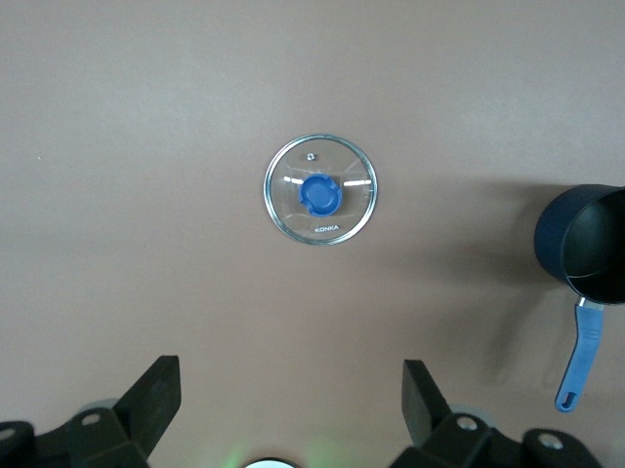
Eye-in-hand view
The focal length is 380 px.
Query: Looking at this photo, what's the depth of point (x=162, y=229)? In centimetres, please.
Result: Approx. 60.7 centimetres.
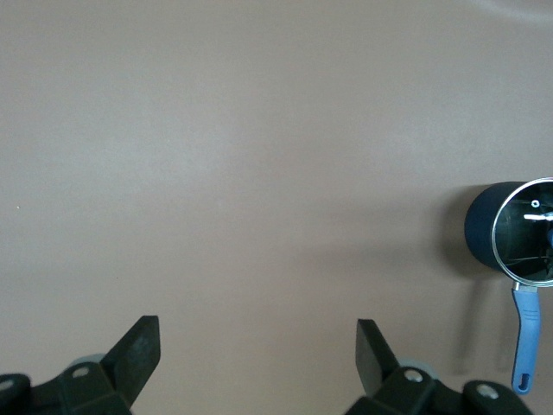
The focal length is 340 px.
Query: Looking at this photo, what's the depth of point (x=245, y=264)? In centimetres, please.
Result: Approx. 59.4 centimetres.
